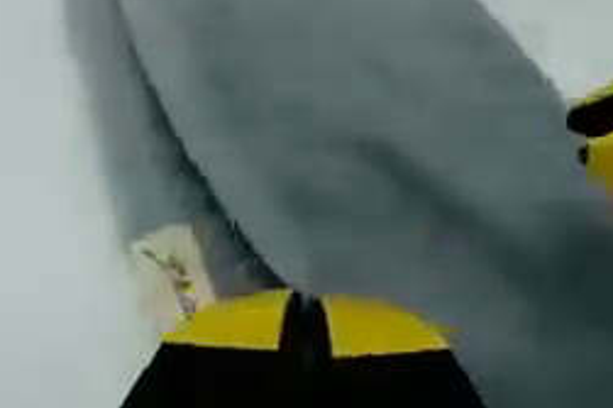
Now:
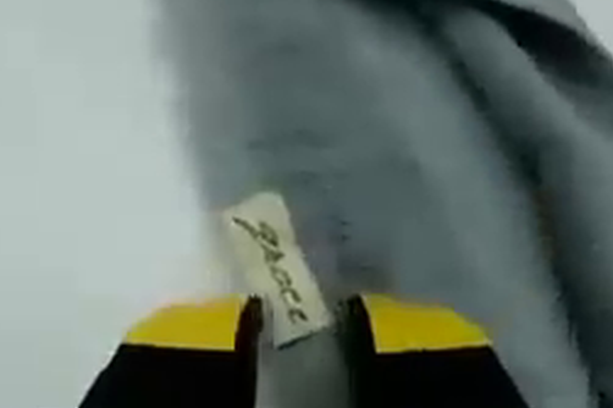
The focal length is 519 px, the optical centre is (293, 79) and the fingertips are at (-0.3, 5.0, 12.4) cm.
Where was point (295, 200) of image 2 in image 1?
[205, 228]
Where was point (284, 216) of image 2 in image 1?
[192, 246]
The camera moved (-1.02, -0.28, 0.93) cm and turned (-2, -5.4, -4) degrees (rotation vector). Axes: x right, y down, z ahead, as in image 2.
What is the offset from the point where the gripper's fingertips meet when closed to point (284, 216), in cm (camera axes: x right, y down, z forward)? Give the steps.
Match in image 1: (192, 246)
Lens distortion: too large to triangulate
Depth ≈ 13.2 cm
Right of the camera = (x - centre x) * depth / focal length = (284 - 293) * 13.2 / 519 = -0.2 cm
Down from the camera = (y - centre y) * depth / focal length = (216 - 79) * 13.2 / 519 = 3.5 cm
From the fingertips = (right, down, depth) - fingertips = (-0.2, 3.5, 13.2) - (-0.3, 5.0, 12.4) = (0.1, -1.5, 0.8) cm
Would the fingertips close on that exact spot? maybe
